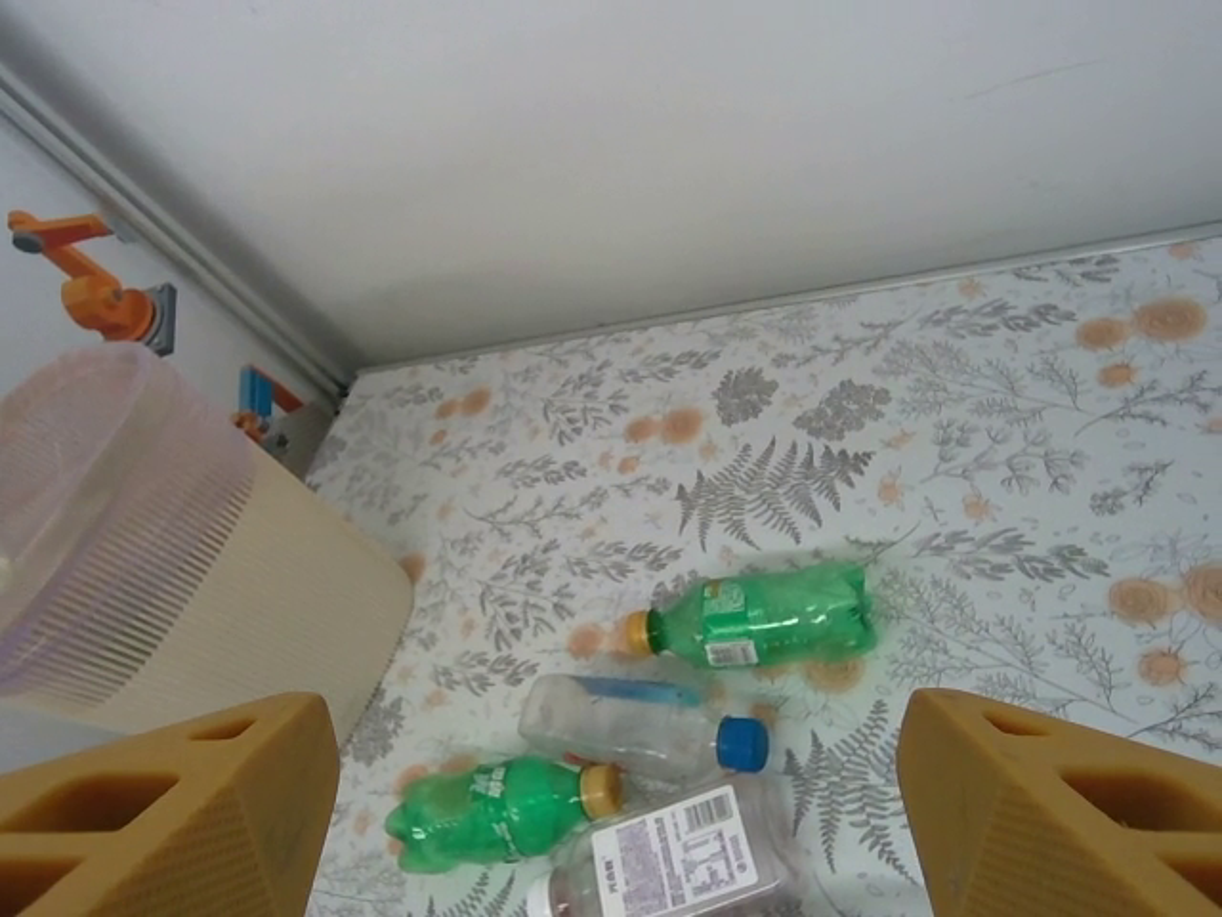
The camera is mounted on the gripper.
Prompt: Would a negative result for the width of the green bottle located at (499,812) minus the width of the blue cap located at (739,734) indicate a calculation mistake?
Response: Yes

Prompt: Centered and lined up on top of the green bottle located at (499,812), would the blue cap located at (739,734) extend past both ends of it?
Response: No

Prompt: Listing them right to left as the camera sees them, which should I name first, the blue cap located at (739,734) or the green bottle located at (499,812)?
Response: The blue cap

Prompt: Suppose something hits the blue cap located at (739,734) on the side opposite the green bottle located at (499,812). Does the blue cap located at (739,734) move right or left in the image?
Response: Left

